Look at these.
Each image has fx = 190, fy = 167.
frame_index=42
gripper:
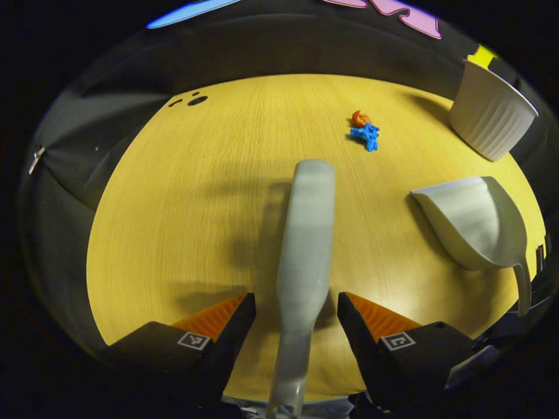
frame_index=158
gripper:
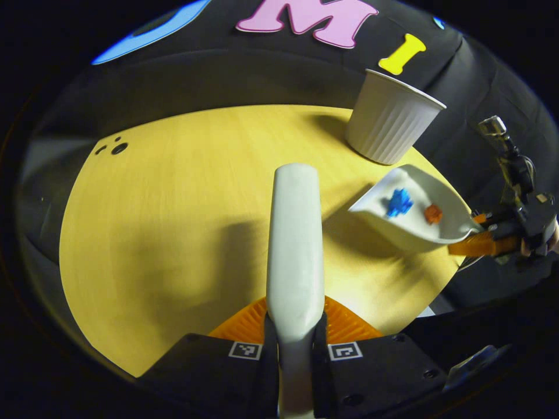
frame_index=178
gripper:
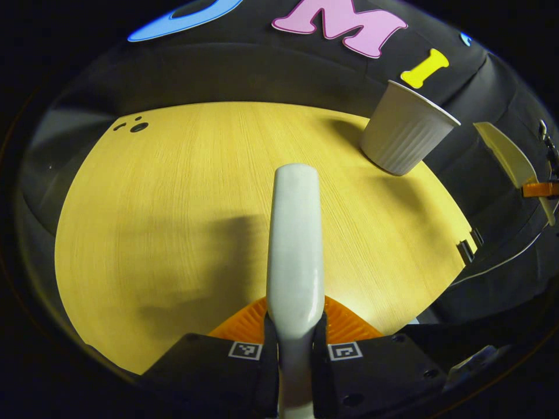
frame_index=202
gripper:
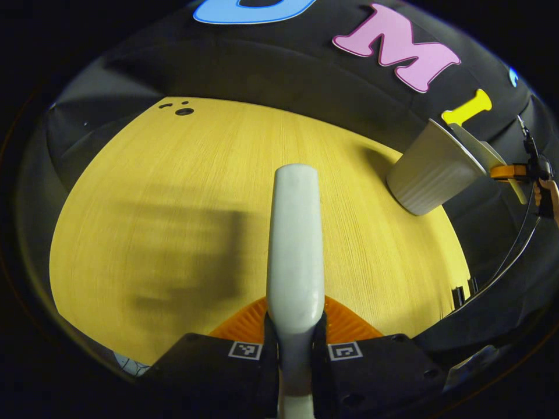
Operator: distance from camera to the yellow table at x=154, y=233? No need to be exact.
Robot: 8 inches
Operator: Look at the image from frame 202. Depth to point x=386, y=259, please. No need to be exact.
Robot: 11 inches
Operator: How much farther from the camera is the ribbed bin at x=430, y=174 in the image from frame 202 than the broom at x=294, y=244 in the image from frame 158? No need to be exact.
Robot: 7 inches
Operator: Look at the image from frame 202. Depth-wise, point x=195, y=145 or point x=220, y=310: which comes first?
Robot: point x=220, y=310
